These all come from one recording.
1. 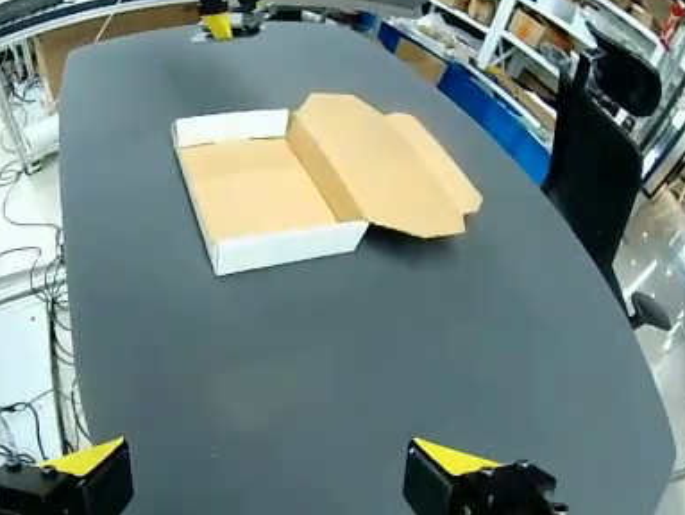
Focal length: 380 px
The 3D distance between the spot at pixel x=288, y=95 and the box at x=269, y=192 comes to twenty-four centimetres.
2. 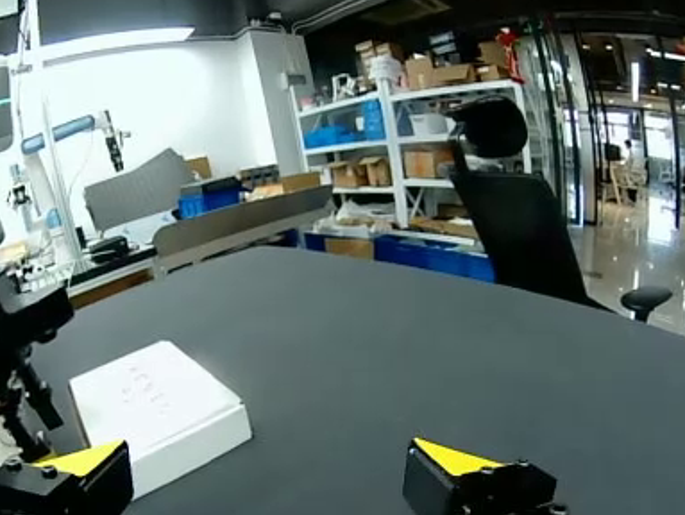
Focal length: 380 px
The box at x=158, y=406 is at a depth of twenty-eight centimetres.
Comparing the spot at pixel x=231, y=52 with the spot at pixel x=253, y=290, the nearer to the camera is the spot at pixel x=253, y=290.
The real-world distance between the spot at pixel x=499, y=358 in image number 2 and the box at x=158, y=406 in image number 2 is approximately thirty-six centimetres.
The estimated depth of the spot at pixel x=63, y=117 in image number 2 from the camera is two hundred fifty-seven centimetres.
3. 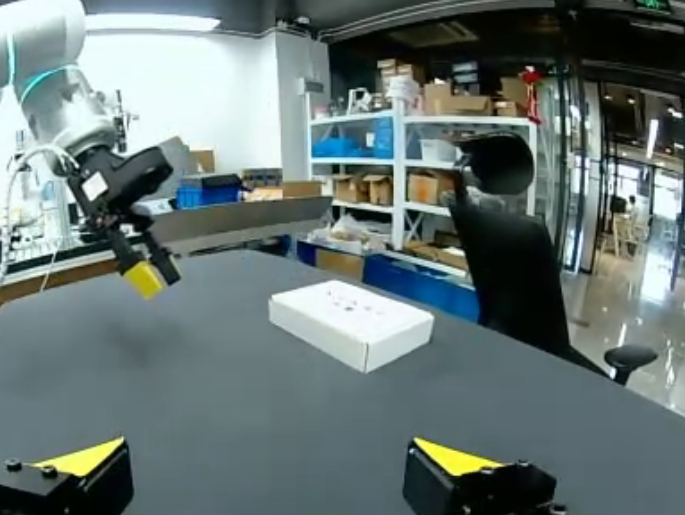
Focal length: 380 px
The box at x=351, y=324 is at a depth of forty-seven centimetres.
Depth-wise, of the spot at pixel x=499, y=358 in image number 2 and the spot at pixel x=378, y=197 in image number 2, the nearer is the spot at pixel x=499, y=358 in image number 2.
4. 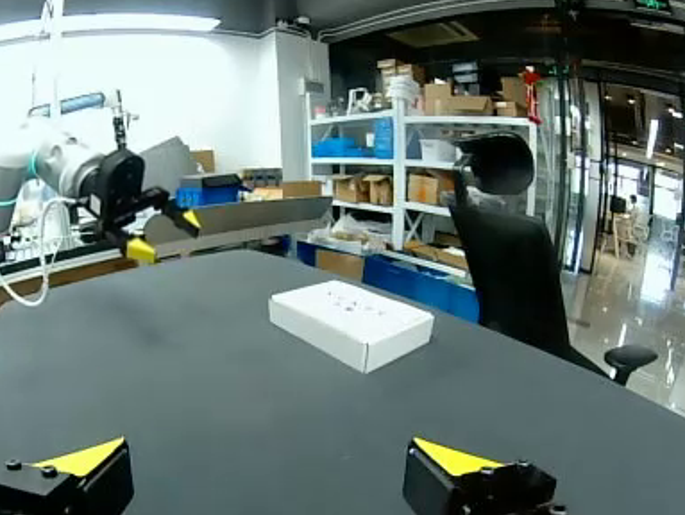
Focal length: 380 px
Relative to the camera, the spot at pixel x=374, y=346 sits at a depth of forty-three centimetres.
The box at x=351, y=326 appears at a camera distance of forty-seven centimetres.
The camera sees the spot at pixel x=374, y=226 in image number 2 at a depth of three hundred twenty-one centimetres.
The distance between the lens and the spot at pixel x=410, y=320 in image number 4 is forty-nine centimetres.
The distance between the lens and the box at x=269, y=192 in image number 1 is thirty-nine centimetres.
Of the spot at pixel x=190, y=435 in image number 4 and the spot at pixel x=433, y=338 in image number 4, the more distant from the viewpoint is the spot at pixel x=433, y=338 in image number 4.
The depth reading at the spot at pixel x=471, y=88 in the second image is two hundred thirty-nine centimetres.
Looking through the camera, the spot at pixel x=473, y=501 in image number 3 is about seven centimetres away.
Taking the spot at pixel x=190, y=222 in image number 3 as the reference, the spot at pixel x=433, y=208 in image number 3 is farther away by ninety-three centimetres.
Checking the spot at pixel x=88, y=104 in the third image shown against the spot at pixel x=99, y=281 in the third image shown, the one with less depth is the spot at pixel x=88, y=104 in the third image shown.
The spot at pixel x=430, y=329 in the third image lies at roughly fifty-one centimetres from the camera.
